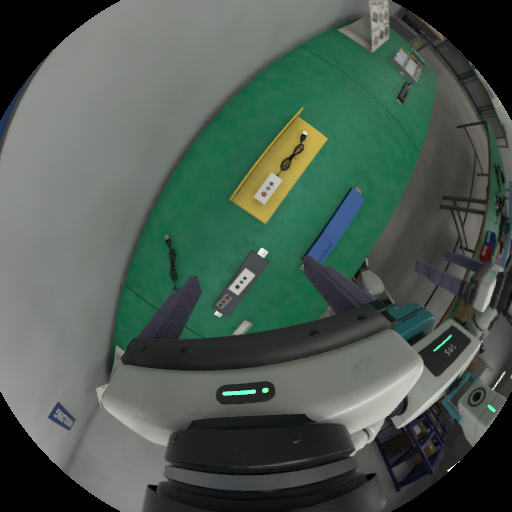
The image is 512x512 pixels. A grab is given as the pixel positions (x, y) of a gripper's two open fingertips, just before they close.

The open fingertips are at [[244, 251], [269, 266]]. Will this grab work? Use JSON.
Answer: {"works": false, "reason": "off_balance"}

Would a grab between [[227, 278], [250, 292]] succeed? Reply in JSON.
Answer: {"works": true}

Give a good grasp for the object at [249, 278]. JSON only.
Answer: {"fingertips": [[226, 279], [250, 293]]}

